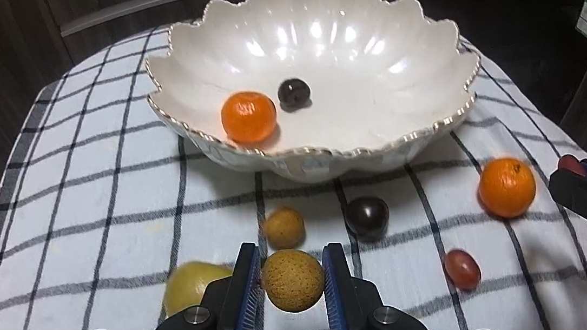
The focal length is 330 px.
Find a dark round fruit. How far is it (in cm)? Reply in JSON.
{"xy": [293, 94], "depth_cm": 28.0}
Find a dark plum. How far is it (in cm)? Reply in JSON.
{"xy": [366, 216], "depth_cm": 20.5}
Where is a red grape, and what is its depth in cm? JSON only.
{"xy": [462, 269], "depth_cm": 17.9}
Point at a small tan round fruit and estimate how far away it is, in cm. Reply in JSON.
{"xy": [293, 281], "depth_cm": 10.3}
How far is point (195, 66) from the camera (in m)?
0.306
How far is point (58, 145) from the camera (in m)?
0.287
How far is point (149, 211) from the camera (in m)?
0.236
